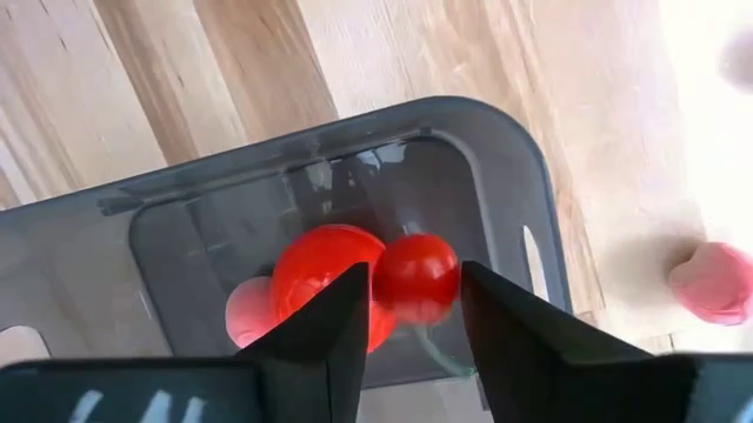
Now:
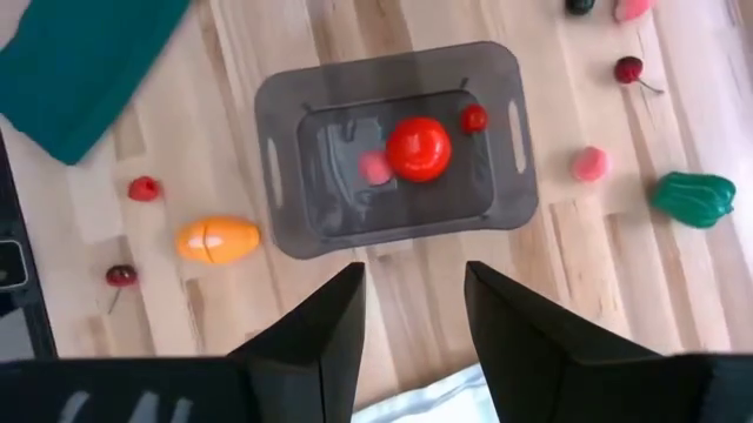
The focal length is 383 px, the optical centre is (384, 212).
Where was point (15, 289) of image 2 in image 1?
out of view
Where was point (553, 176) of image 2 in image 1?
[631, 293]
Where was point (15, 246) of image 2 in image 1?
out of view
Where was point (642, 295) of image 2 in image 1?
out of view
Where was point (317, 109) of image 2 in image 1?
[155, 201]
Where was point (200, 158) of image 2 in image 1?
out of view
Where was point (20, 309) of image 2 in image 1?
out of view
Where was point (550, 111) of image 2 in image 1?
[629, 159]
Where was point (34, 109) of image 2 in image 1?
out of view
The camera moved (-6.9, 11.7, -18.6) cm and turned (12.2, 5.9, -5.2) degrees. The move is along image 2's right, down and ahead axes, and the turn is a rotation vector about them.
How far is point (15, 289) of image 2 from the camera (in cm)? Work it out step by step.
Match in image 1: out of view, so can't triangulate
Depth ≈ 34.1 cm
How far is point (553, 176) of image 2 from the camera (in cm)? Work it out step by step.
Match in image 1: (631, 293)
Lens distortion: small
Without the rotation = (631, 293) rotated by (-12.2, -5.9, 5.2) degrees = (582, 397)
Shift in y = 397 - 176 = 221 px
Pixels from centre = 397 - 212 = 185 px
Depth = (focal length · move down - pixels from centre · move ahead) / shift = (383 · 11.7 - 185 · (-18.6)) / 221 = (4481.1 - (-3441)) / 221 = 7922.1 / 221 = 35.8 cm
